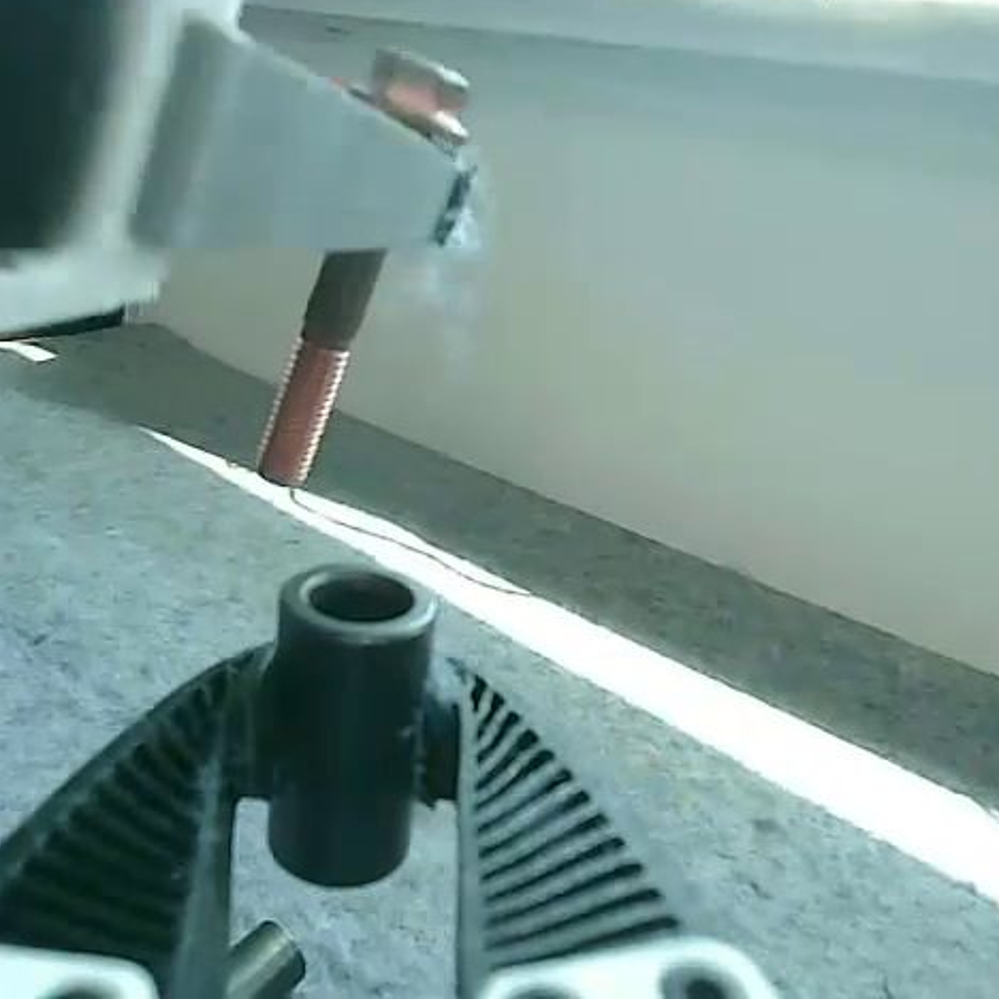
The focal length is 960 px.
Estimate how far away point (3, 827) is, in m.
0.29
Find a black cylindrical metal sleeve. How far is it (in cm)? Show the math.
Location: (344, 679)
Opposite edges: (322, 883), (358, 565)
Apparent size = √((358 - 322)² + (883 - 565)²) = 320 px
Real size ≈ 4.0 cm
Depth = focal length · real size / apparent size = 960 · 4.0 / 320 = 12.0 cm
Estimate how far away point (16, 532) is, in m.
0.46
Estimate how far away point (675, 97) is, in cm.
46.1
